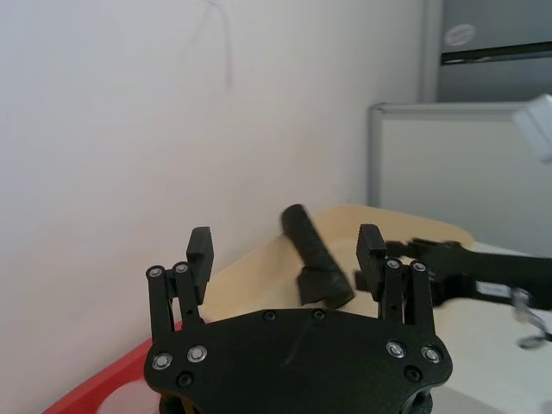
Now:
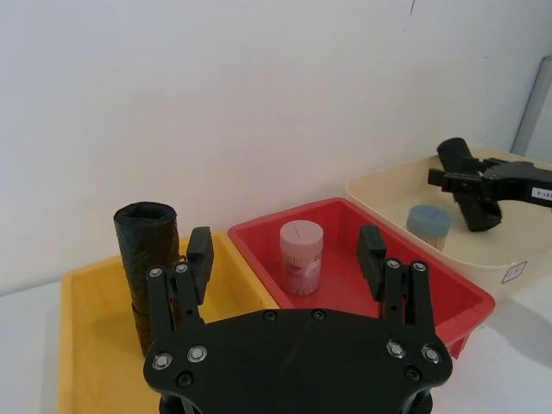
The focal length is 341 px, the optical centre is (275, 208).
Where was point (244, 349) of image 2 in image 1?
on the gripper
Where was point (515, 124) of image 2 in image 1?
[365, 170]
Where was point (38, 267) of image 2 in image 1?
out of view
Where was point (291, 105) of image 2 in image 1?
[106, 209]
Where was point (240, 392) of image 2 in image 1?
on the gripper
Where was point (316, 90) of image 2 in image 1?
[138, 183]
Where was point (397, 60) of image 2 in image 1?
[230, 135]
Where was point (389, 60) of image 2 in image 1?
[221, 136]
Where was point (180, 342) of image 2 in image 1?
on the gripper
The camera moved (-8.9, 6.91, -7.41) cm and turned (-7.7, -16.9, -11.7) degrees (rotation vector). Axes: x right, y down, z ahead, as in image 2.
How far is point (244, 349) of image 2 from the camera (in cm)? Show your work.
Match in image 1: it moves with the camera, so can't triangulate
Depth ≈ 10.8 cm
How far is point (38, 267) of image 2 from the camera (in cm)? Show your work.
Match in image 1: out of view, so can't triangulate
Depth ≈ 41.9 cm
